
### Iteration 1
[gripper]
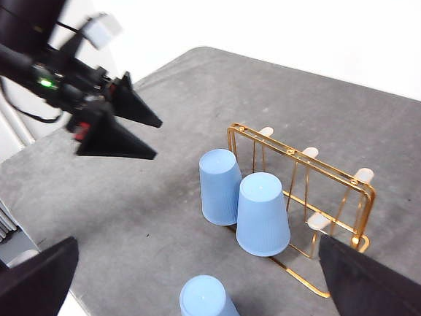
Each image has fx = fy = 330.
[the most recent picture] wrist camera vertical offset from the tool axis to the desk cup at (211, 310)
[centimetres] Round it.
down: 18 cm

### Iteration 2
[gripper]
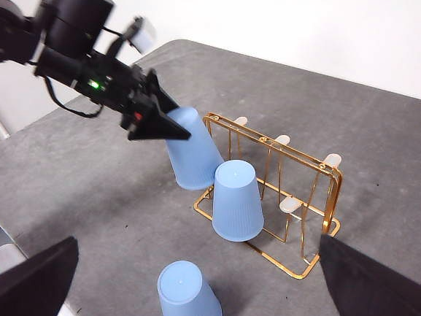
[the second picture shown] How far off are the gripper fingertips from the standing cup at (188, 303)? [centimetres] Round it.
25 cm
